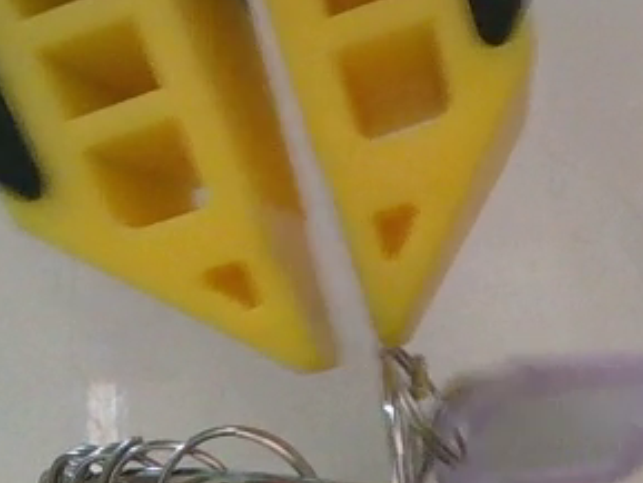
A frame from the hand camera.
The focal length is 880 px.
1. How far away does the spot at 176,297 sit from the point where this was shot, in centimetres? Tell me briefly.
10 centimetres, roughly.
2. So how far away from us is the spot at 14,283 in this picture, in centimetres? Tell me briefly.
It's 32 centimetres away.
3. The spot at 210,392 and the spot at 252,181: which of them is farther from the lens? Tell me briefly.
The farther one is the spot at 210,392.
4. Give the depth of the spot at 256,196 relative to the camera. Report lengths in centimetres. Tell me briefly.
I'd say 9 centimetres.
